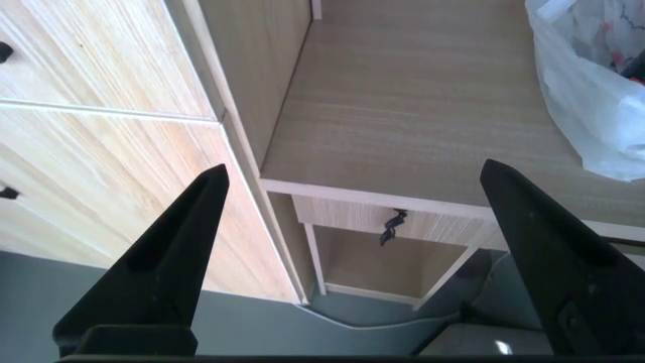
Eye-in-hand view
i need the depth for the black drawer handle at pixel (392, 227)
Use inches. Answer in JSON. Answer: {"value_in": 15.2}
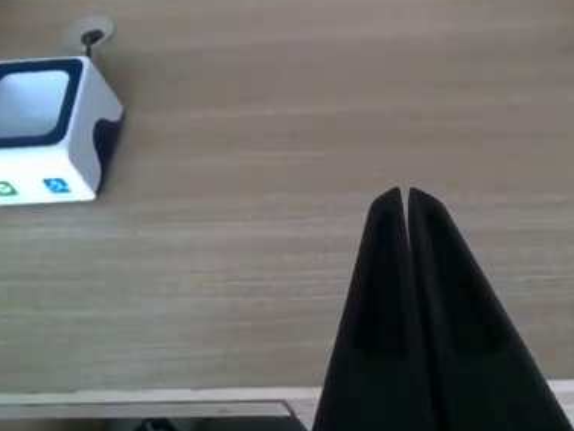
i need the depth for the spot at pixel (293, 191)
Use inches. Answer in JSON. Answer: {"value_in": 15.1}
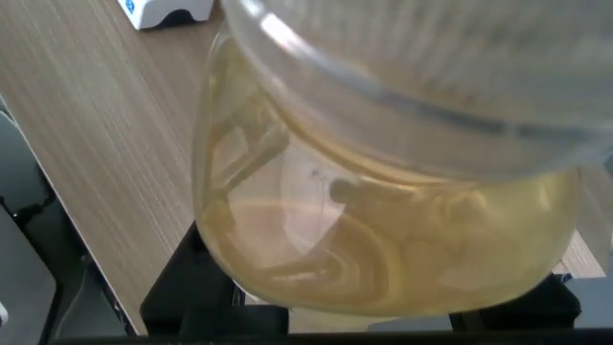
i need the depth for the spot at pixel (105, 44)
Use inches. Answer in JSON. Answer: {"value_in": 13.7}
